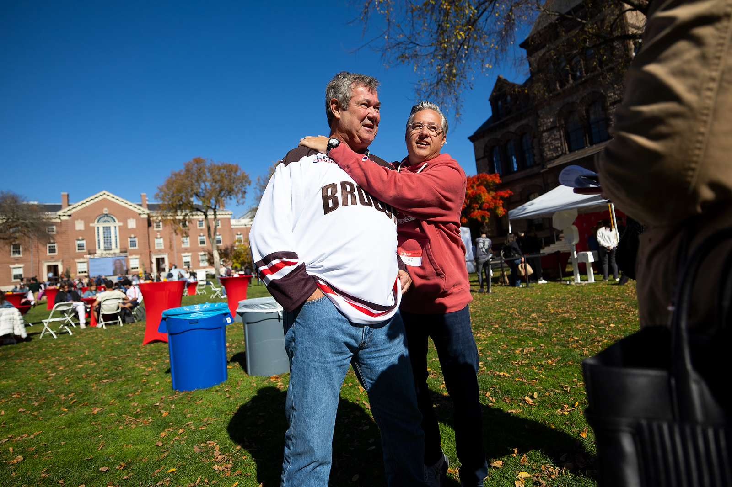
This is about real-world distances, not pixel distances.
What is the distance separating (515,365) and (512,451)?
6.99 ft

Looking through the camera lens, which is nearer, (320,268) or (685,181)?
(685,181)

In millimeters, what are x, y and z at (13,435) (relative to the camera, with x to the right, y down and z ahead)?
(-3832, 2094, 4145)

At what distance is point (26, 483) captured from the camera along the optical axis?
3.14 metres

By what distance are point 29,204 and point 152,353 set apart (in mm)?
38300

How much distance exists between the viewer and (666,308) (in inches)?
33.0

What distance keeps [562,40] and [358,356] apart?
1214 cm

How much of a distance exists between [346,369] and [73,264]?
66814 mm

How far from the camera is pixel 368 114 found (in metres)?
2.07

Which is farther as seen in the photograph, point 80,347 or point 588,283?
point 588,283

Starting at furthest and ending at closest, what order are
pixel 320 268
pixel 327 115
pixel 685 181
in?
pixel 327 115 → pixel 320 268 → pixel 685 181

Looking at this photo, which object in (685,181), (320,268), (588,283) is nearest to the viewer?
(685,181)

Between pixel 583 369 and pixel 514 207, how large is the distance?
2980cm

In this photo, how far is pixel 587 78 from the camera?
72.9ft

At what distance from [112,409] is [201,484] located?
8.57ft

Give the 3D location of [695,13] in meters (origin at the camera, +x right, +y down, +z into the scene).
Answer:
(0.60, -0.42, 0.69)

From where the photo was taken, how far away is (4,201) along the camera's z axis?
3275cm

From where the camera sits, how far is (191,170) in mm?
42344

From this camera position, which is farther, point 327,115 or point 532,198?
point 532,198

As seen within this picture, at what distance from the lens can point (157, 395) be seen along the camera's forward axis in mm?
5082

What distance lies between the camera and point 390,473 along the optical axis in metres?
1.88

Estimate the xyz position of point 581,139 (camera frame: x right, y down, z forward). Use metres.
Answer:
(13.53, -6.53, 23.88)

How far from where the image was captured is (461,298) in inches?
86.7
